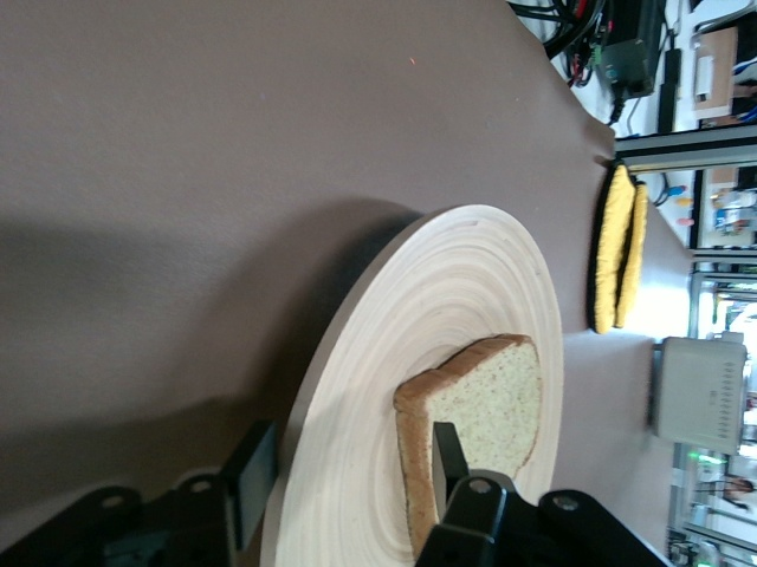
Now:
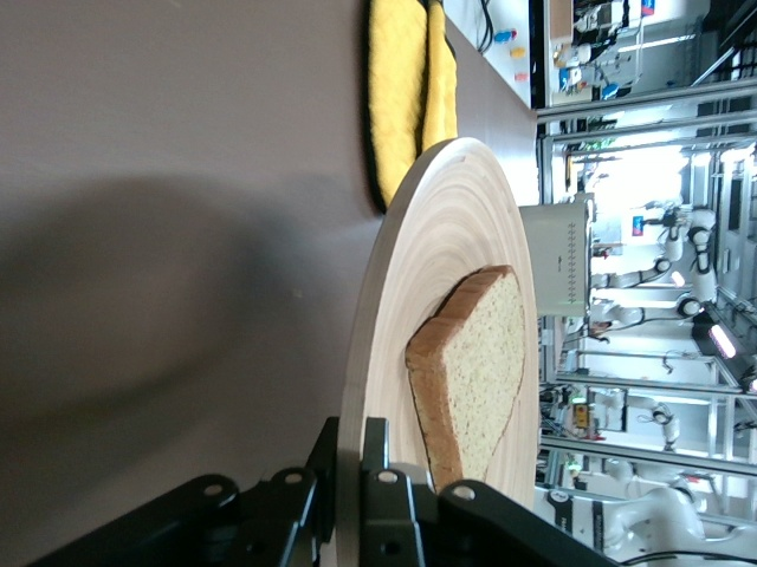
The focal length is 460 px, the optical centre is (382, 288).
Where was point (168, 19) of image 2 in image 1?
[533, 217]
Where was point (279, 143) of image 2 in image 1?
[555, 279]
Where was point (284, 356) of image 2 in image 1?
hidden
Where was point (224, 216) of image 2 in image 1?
hidden
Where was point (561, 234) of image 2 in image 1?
[716, 370]
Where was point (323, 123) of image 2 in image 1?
[573, 267]
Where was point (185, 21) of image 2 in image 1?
[537, 217]
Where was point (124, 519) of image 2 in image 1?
on the gripper
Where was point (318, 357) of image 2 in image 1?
hidden
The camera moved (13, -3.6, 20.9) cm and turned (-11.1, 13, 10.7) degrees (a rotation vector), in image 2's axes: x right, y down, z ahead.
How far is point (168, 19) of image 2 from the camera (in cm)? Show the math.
Same point in image 1: (533, 217)
Lens distortion: small
Without the rotation = (533, 217) rotated by (11.1, -13, -10.7) degrees = (405, 109)
Disparity in x = 405 − 168 = 237 px
Pixels from centre = 405 − 382 = 23 px
Depth = (focal length × move right − pixels from centre × move ahead) / disparity = (460 × 13 − 23 × 20.9) / 237 = (5980 − 480.7) / 237 = 5499.3 / 237 = 23.2 cm
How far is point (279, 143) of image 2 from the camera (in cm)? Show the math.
Same point in image 1: (555, 279)
Lens distortion: small
Without the rotation = (555, 279) rotated by (11.1, -13, -10.7) degrees = (434, 170)
Disparity in x = 434 − 279 = 155 px
Pixels from centre = 434 − 382 = 52 px
Depth = (focal length × move right − pixels from centre × move ahead) / disparity = (460 × 13 − 52 × 20.9) / 155 = (5980 − 1086.8) / 155 = 4893.2 / 155 = 31.6 cm
